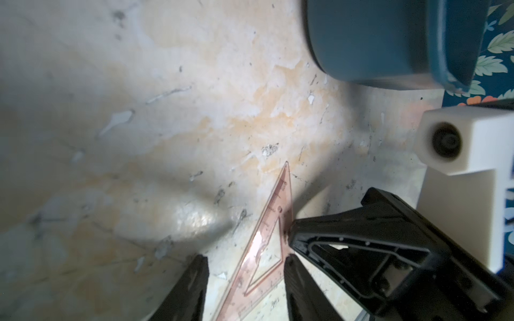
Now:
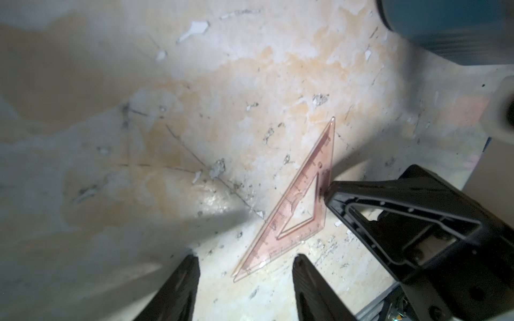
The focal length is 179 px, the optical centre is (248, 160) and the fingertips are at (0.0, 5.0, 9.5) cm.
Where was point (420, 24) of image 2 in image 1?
[352, 73]
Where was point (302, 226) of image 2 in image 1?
[271, 271]
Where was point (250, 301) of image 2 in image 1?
out of view
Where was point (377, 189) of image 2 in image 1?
[335, 223]
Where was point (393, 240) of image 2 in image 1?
[361, 270]
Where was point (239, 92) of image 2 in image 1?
[178, 167]
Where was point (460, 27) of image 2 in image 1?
[384, 78]
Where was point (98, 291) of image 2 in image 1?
out of view
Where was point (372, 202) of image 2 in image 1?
[332, 239]
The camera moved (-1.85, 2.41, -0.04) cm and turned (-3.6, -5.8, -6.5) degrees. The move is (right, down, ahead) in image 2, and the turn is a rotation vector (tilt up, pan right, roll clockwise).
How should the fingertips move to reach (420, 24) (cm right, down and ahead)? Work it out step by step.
Match in image 1: (352, 73)
Lens distortion: small
Without the rotation = (352, 73) rotated by (3.6, 5.8, 6.5) degrees = (393, 67)
Parallax in y = 67 − 24 = 43 px
Pixels from centre = 67 − 160 = -93 px
Depth = (focal length × move down − pixels from centre × move ahead) / parallax = (179 × 2.41 − (-93) × (-0.04)) / 43 = (431.39 − 3.72) / 43 = 427.67 / 43 = 9.9 cm
Right of the camera ≈ 9.6 cm
Down from the camera ≈ -7.1 cm
From the fingertips = (right, down, depth) − fingertips = (9.6, -7.1, 9.9) − (0.0, 5.0, 9.5) = (9.6, -12.1, 0.4) cm
Would the fingertips close on that exact spot? no
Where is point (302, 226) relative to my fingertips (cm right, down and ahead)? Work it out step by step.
Match in image 1: (271, 271)
Lens distortion: small
Without the rotation = (271, 271) rotated by (3.6, 5.8, 6.5) degrees = (277, 260)
Parallax in y = 260 − 226 = 34 px
Pixels from centre = 260 − 160 = 100 px
Depth = (focal length × move down − pixels from centre × move ahead) / parallax = (179 × 2.41 − 100 × (-0.04)) / 34 = (431.39 − (-4)) / 34 = 435.39 / 34 = 12.8 cm
Right of the camera ≈ 3.8 cm
Down from the camera ≈ 4.4 cm
From the fingertips = (right, down, depth) − fingertips = (3.8, 4.4, 12.8) − (0.0, 5.0, 9.5) = (3.8, -0.6, 3.3) cm
Would the fingertips close on that exact spot? no
